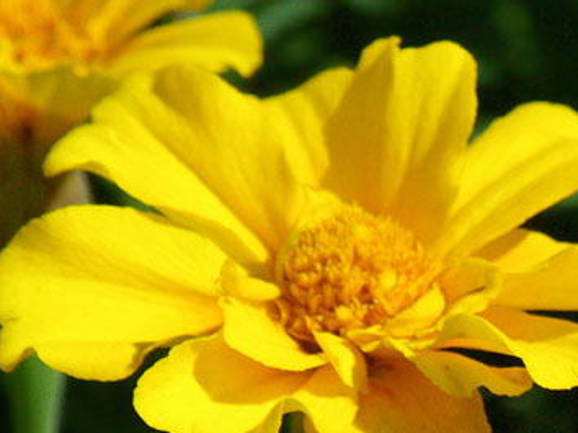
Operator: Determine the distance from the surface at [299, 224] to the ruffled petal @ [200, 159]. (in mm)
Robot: 8 millimeters
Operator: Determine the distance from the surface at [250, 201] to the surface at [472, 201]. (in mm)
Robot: 16 millimeters
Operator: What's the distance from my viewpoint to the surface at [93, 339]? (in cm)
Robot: 17.6 centimeters
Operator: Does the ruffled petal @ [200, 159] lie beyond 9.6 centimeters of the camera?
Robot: yes
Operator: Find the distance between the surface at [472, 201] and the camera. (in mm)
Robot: 189 millimeters
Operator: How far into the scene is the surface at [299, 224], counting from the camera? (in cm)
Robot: 18.7 centimeters
